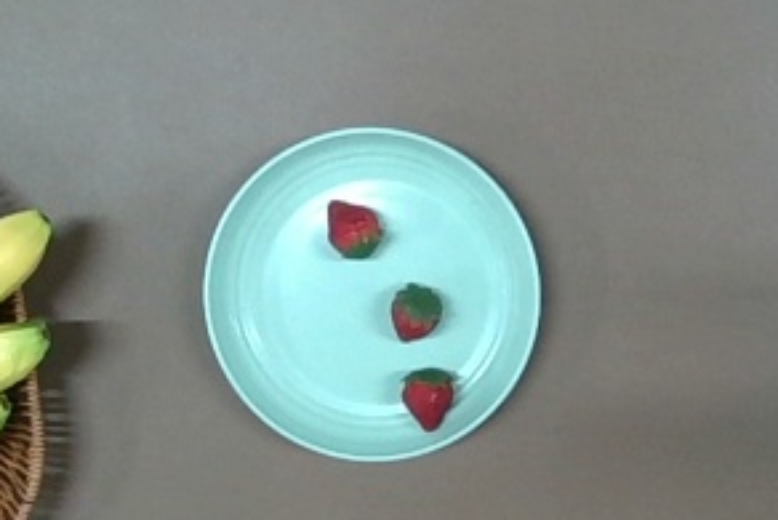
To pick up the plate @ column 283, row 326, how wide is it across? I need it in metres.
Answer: 0.200
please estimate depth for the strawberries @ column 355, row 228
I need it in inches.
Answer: 23.6
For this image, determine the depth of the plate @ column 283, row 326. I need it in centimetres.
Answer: 63.3
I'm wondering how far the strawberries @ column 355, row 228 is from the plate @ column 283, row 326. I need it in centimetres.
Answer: 8.3
